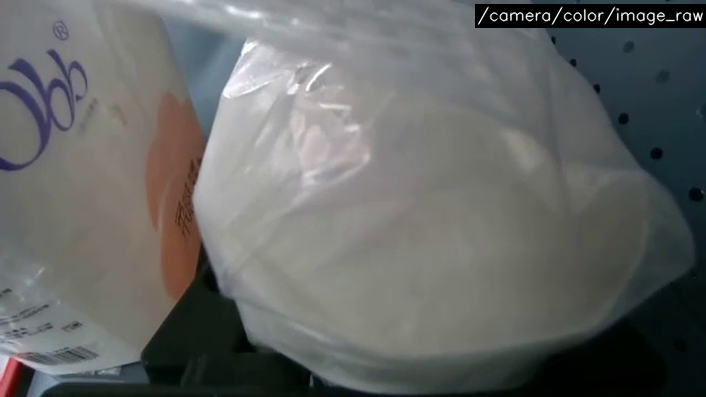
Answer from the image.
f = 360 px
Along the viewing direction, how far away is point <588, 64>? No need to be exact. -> 22 centimeters.
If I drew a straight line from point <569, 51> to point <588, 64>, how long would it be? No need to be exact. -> 2 centimeters.
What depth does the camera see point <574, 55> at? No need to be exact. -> 23 centimeters.
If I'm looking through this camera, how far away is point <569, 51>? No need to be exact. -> 23 centimeters.
